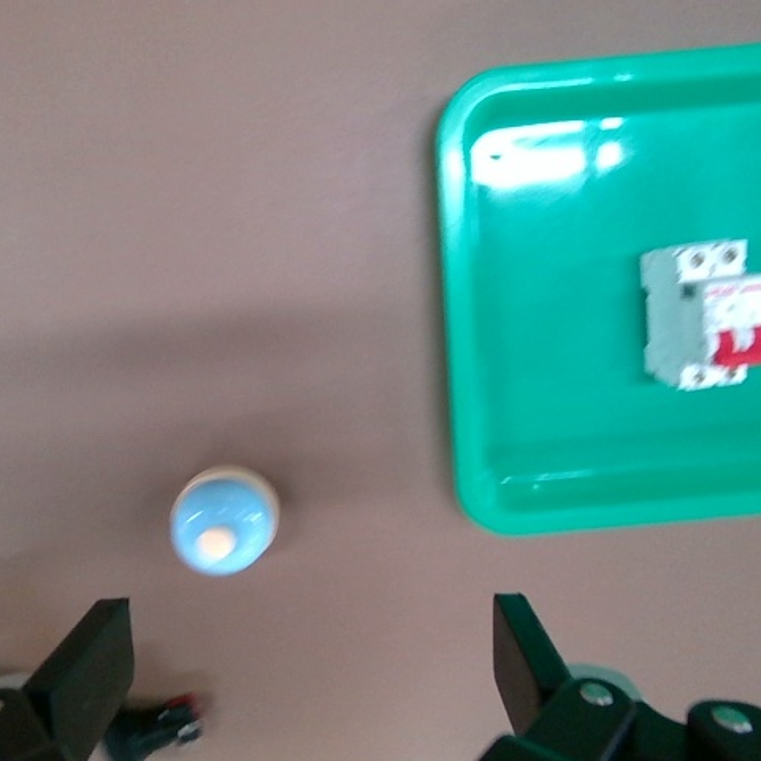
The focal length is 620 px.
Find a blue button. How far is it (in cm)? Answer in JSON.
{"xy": [222, 519], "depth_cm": 35.8}
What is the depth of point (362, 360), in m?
0.38
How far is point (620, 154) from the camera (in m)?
0.35
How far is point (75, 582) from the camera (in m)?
0.40
